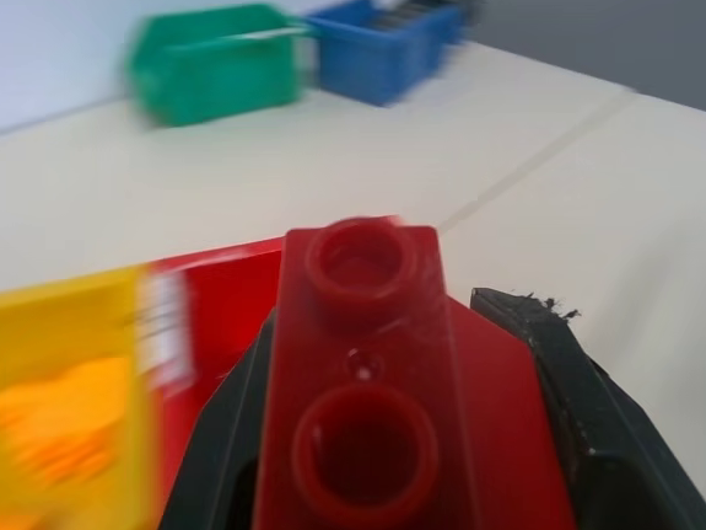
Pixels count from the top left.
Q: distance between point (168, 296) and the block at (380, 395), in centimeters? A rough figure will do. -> 20
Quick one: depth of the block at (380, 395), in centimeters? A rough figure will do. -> 6
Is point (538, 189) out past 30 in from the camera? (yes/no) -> No
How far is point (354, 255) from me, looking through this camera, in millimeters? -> 69
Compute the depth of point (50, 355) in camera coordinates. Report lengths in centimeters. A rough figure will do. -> 25
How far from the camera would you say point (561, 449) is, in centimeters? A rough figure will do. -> 6
